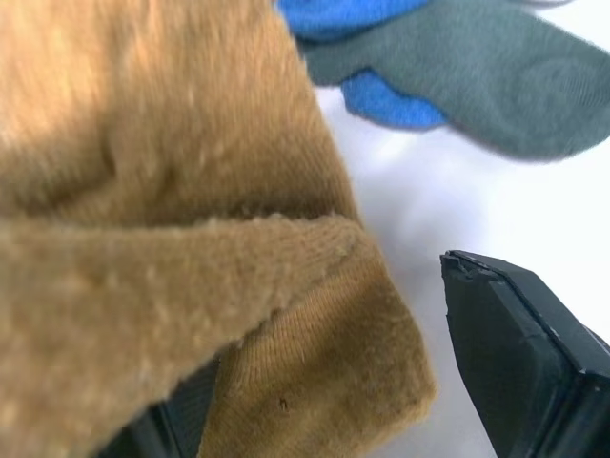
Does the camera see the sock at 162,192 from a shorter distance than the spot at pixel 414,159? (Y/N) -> Y.
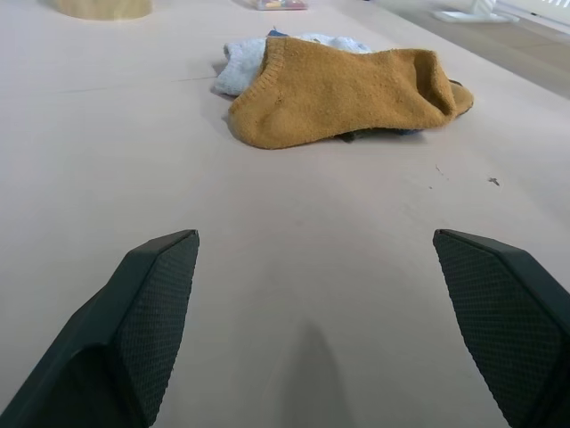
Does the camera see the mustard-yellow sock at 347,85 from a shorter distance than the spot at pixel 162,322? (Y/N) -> N.
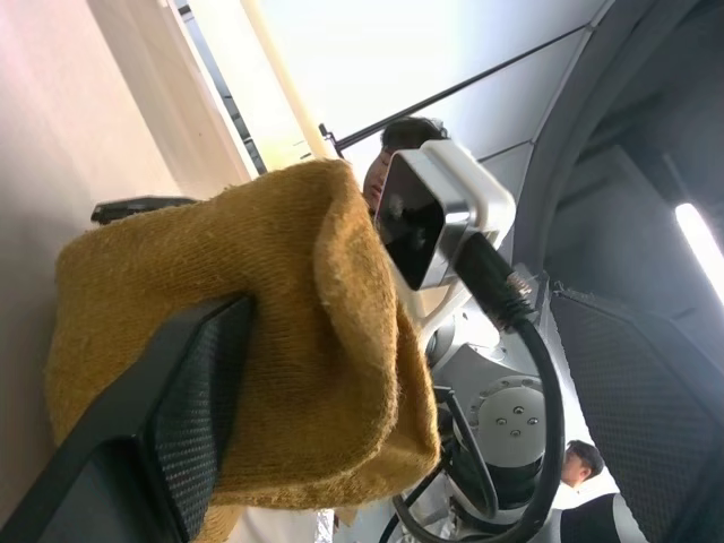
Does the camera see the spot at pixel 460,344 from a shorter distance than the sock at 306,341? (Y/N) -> N.
